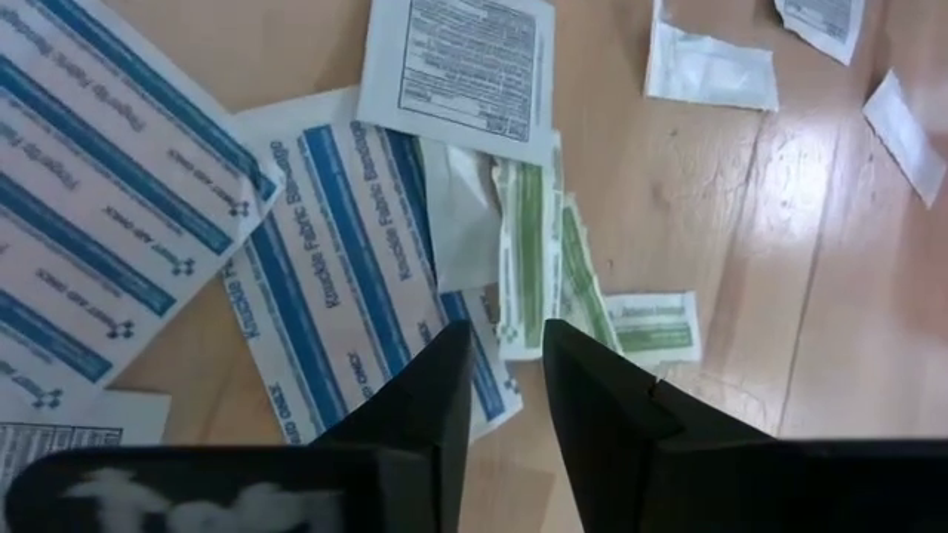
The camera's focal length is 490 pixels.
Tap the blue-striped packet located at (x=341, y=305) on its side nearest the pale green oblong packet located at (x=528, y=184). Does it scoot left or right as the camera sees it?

Left

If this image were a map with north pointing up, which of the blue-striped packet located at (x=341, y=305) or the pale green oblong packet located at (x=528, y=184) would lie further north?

The pale green oblong packet

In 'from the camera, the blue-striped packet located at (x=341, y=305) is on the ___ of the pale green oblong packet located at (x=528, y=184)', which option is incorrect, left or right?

Right

